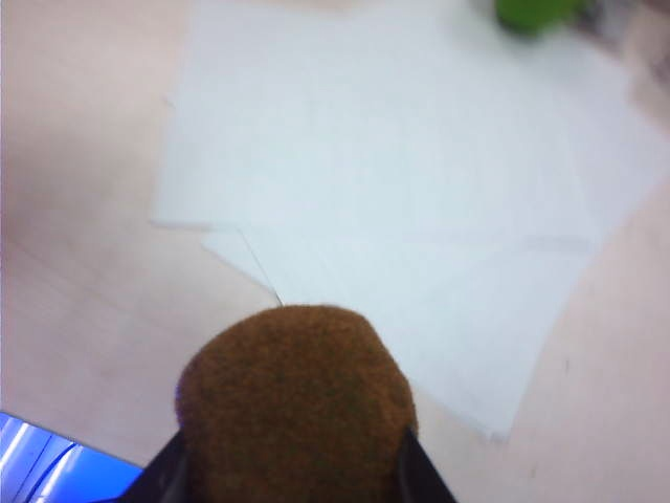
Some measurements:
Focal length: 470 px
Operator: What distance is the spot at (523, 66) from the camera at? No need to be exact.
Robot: Roughly 17 in from the viewpoint.
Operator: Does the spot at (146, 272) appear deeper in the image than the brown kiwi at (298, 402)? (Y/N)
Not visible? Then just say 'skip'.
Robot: Y
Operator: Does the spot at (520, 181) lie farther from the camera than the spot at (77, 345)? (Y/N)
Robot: Y
